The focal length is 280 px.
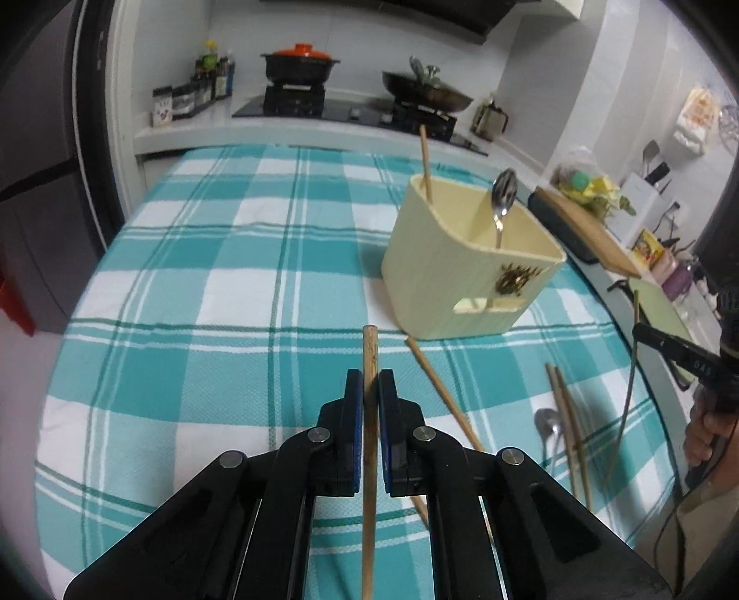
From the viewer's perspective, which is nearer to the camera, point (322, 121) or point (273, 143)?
point (273, 143)

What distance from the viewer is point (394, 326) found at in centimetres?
29.7

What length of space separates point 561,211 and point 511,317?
1.484 ft

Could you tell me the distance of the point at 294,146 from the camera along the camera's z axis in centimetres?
57.0

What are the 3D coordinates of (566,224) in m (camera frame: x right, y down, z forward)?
(0.459, -0.187, 0.521)

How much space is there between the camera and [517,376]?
0.941 ft

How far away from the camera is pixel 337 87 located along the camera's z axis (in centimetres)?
90.3

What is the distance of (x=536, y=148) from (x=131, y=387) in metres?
1.24

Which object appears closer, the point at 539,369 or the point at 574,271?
the point at 539,369

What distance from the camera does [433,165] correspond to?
25.91 inches

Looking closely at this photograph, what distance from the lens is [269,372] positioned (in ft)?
0.76

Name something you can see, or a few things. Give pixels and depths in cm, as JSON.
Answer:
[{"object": "thin bamboo chopstick", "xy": [369, 355], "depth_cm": 14.0}, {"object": "steel spoon", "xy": [503, 194], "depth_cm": 29.5}, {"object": "checked bench", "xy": [230, 276], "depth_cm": 29.0}, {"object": "cream plastic holder", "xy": [467, 273], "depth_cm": 22.2}]

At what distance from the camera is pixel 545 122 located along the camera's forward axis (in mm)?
730

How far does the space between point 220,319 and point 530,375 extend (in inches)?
13.57

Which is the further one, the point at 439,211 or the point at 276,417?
the point at 439,211

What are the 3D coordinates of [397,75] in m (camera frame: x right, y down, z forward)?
(0.091, -0.694, 0.647)

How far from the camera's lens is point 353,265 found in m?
0.34
